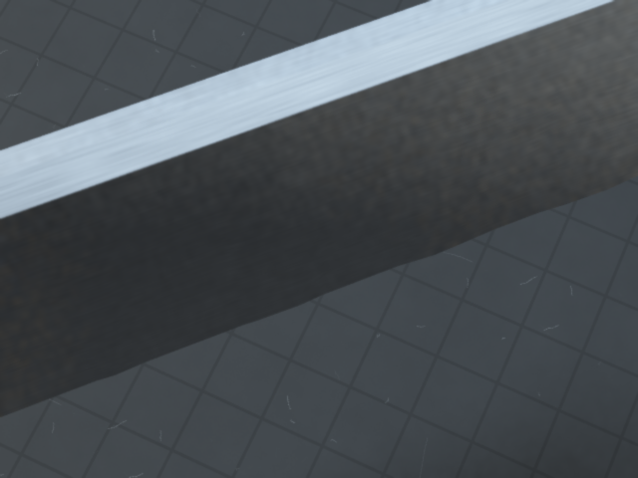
I want to know how far the spot at pixel [130, 193] is from the camera. Answer in millimeters. Reply in plain English. The range from the camera to the spot at pixel [130, 193] is 338 millimetres.
Please tell me whether the spot at pixel [306, 233] or the spot at pixel [199, 125] is farther from the camera. Reply in plain English. Checking the spot at pixel [306, 233] against the spot at pixel [199, 125], the farther from the camera turns out to be the spot at pixel [306, 233].
Which is closer: the spot at pixel [629, 220], the spot at pixel [623, 102]? Reply in plain English. Checking the spot at pixel [629, 220] against the spot at pixel [623, 102], the one with less depth is the spot at pixel [623, 102].
Does the spot at pixel [143, 88] appear closer to the camera than the spot at pixel [538, 105] in this picture? Reply YES or NO. NO
Find the distance between the spot at pixel [130, 193] and the spot at pixel [623, 102]. Answer in millimeters. Reply in plain English. The Euclidean distance from the spot at pixel [130, 193] to the spot at pixel [623, 102] measures 160 millimetres.
